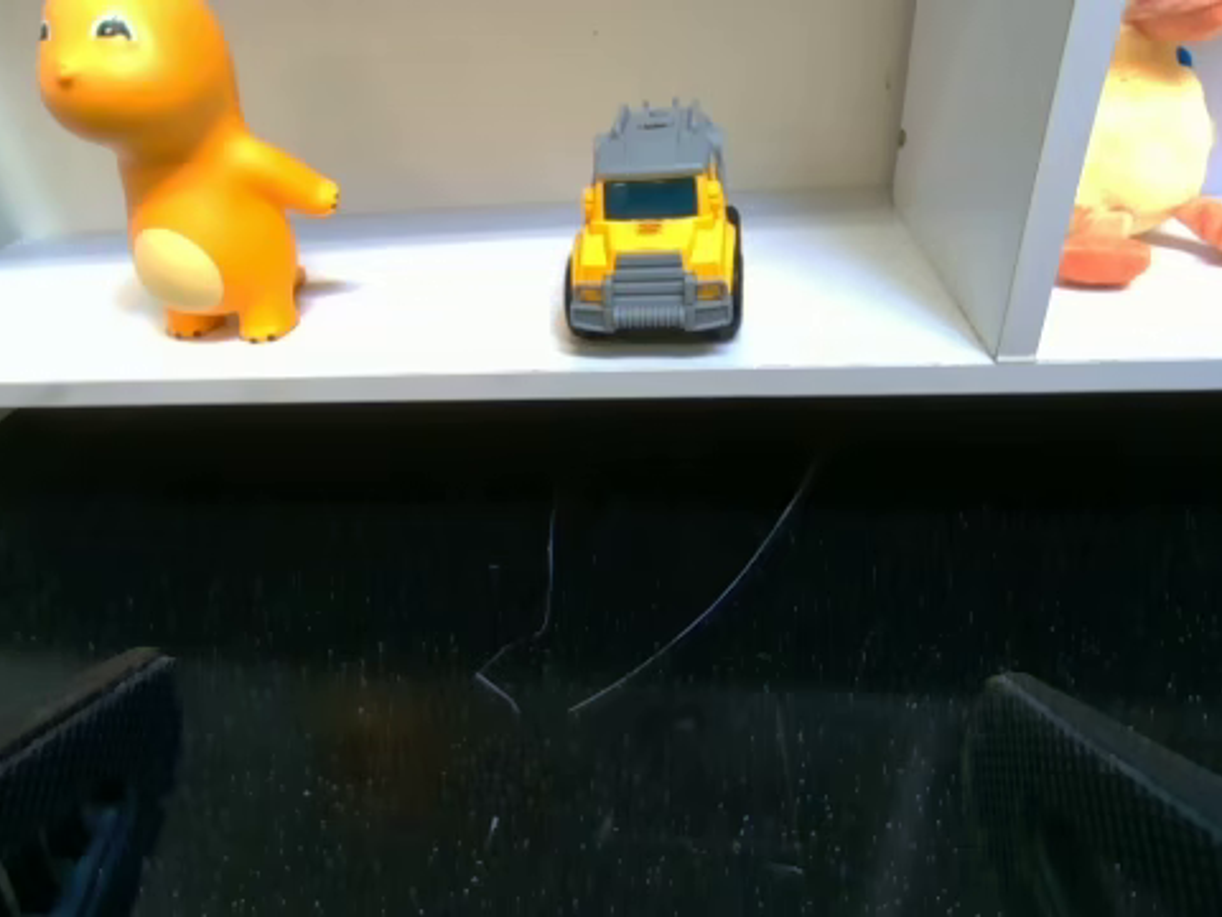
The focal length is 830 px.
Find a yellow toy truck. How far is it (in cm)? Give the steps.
Pixel: (655, 266)
Edge pixels: (652, 331), (656, 107)
Span in the image = √((656 - 652)² + (331 - 107)²) = 224 px
Physical span ≈ 8.2 cm
Distance from the camera = focal length · physical span / span in the image = 830 · 8.2 / 224 = 30.4 cm
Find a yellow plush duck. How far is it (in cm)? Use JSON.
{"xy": [1151, 126], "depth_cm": 30.9}
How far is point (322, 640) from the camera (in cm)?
33.0
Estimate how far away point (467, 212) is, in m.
0.468
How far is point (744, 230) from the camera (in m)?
0.402
